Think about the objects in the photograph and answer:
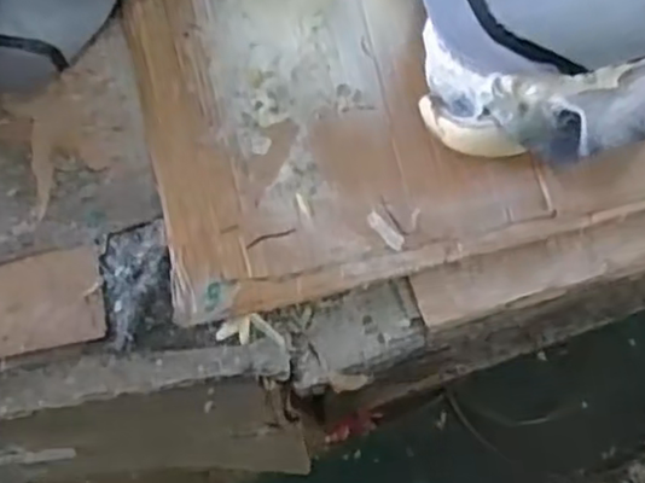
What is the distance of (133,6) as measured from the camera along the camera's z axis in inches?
29.59

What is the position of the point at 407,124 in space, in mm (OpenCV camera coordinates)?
(73, -102, 700)

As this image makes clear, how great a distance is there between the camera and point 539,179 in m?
0.677

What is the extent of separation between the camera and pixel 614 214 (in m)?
0.673

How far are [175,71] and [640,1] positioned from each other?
38.8cm

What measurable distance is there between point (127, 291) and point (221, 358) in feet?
0.326

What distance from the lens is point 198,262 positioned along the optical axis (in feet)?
2.199

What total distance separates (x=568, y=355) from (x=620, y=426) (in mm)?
139

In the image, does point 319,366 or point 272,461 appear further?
point 272,461

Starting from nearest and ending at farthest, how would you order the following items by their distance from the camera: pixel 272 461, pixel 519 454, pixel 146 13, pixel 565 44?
pixel 565 44 → pixel 146 13 → pixel 272 461 → pixel 519 454

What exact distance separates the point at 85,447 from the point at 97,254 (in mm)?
288

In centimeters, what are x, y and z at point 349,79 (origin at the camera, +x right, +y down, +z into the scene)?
(2.3, -14.5, 71.2)

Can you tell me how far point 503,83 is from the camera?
2.037ft

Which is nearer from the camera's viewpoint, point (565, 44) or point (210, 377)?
point (565, 44)

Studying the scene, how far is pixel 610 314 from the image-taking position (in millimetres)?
1304

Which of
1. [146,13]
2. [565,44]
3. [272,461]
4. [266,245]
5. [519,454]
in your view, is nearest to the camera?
[565,44]

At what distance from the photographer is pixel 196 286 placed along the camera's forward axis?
2.184ft

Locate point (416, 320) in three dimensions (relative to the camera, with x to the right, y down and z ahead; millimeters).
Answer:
(79, 67, 691)

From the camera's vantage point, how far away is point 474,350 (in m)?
1.264

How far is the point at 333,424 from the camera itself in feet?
4.042

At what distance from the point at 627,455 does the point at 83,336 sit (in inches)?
39.86

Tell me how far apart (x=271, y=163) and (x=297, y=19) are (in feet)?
0.465

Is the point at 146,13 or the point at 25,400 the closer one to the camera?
the point at 25,400
